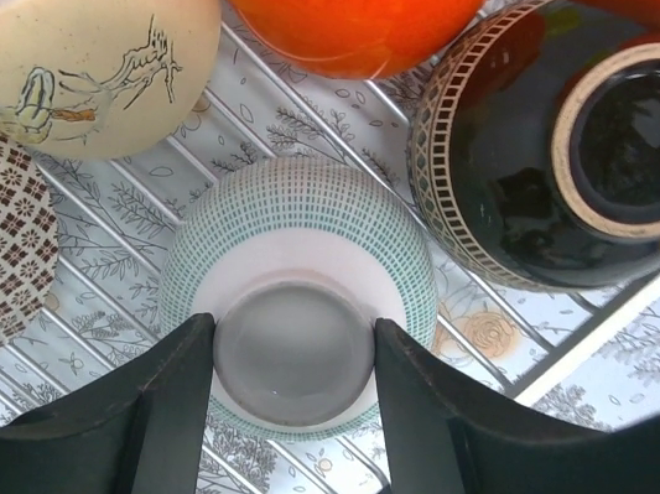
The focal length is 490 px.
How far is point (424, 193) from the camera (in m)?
0.180
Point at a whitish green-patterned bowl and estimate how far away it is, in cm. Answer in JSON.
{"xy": [297, 250], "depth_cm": 14.4}
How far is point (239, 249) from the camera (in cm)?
14.8
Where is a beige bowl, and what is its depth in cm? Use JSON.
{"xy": [86, 62], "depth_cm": 14.3}
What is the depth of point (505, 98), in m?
0.146
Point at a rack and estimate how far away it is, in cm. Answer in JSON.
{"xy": [608, 318], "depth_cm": 18.3}
